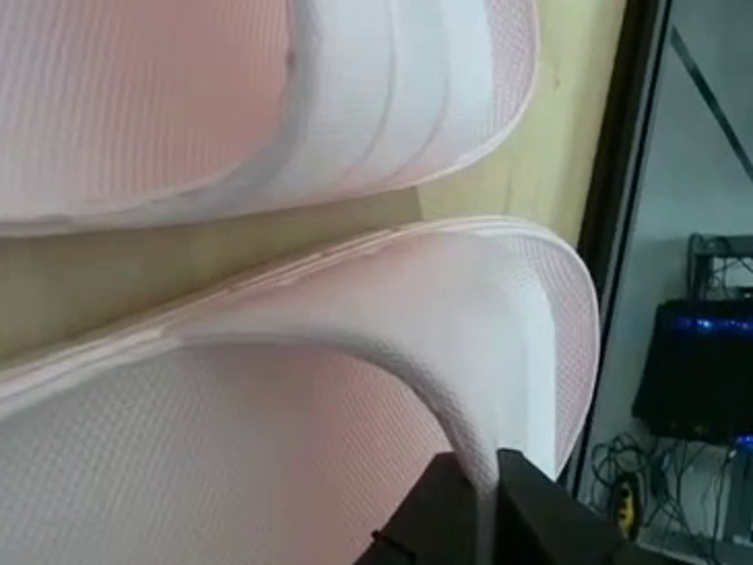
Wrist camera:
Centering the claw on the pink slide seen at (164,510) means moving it 6.1 cm to the left and 2.0 cm down.
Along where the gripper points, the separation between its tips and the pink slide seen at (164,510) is 2.2 cm.
